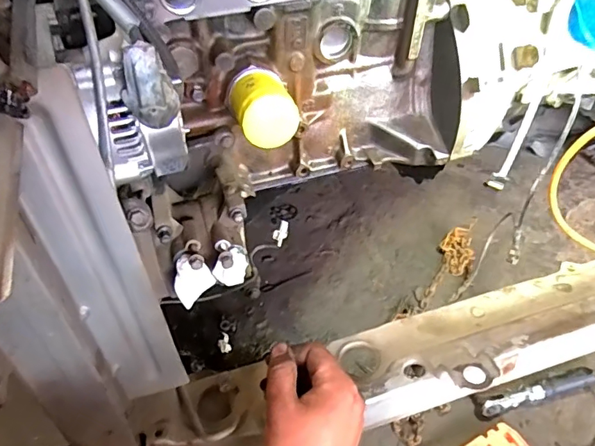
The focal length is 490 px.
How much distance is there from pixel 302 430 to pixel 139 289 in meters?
0.170

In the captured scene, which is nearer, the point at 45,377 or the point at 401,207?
the point at 45,377

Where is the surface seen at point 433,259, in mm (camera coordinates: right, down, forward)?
(352, 96, 1266)

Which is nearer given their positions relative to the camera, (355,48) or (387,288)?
(355,48)

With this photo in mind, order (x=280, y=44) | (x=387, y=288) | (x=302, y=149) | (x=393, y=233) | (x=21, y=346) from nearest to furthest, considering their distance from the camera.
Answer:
(x=21, y=346), (x=280, y=44), (x=302, y=149), (x=387, y=288), (x=393, y=233)

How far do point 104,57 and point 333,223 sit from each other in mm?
1057

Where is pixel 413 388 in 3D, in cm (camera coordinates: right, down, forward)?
(11.9, 16.9, 49.8)

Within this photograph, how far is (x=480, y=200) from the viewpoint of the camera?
4.615 ft

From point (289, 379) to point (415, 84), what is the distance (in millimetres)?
452

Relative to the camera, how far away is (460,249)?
124.8 centimetres

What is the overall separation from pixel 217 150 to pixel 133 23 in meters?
0.249

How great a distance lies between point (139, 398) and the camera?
0.487 m

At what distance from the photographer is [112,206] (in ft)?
1.109

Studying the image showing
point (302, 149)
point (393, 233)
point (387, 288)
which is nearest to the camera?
point (302, 149)

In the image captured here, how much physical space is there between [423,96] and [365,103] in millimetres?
87

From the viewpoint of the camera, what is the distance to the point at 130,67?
359 mm

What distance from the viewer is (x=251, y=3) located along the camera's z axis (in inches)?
19.62

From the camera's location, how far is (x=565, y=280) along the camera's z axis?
61.1cm

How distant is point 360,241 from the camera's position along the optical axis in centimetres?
133.6

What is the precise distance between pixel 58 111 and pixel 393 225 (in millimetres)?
1153

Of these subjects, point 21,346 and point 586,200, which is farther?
point 586,200

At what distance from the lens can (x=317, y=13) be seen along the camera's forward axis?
54.3 centimetres

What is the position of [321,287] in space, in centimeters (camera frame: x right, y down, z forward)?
(6.2, 16.6, 126.0)
